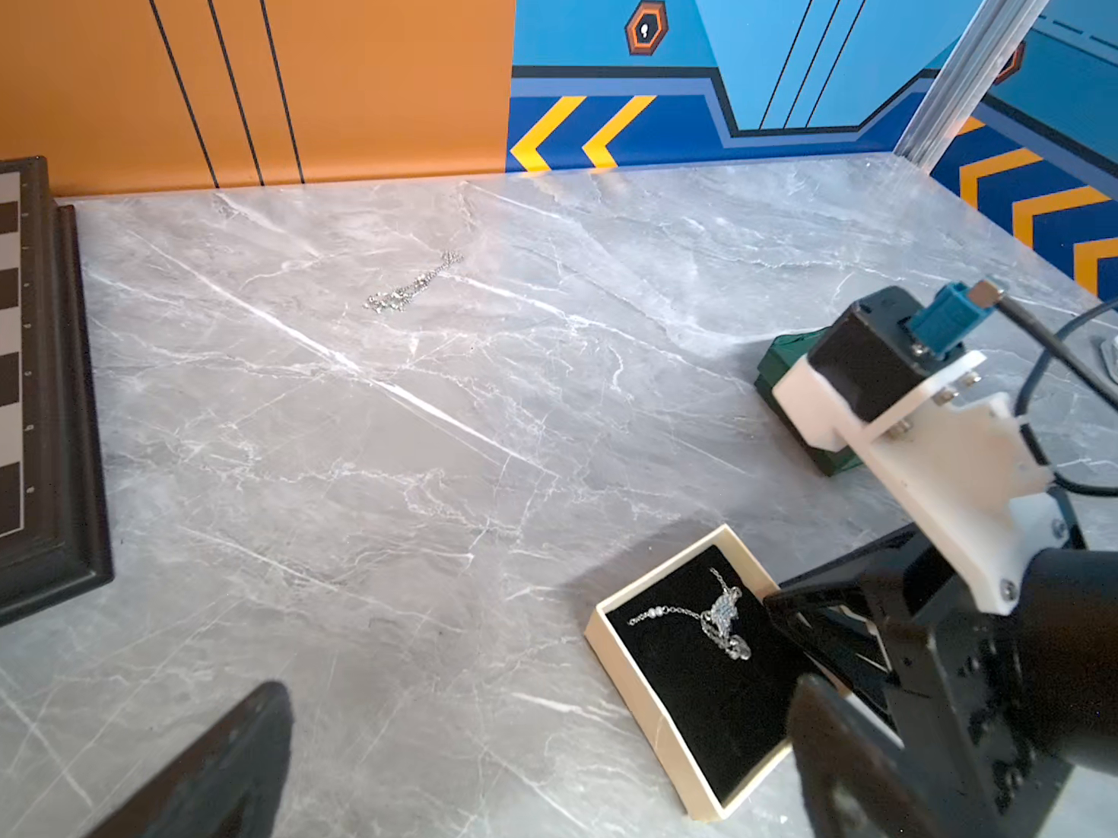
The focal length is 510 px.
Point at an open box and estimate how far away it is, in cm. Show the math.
Pixel: (649, 719)
Edges: (637, 721), (786, 635)
Size in the image = √((786 − 637)² + (721 − 635)²) = 172 px
Physical size ≈ 8.1 cm
Depth = focal length × physical size ÷ size in the image = 510 × 8.1 ÷ 172 = 24.0 cm
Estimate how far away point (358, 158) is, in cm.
49.1
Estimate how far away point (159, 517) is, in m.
0.26
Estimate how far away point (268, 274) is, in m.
0.38
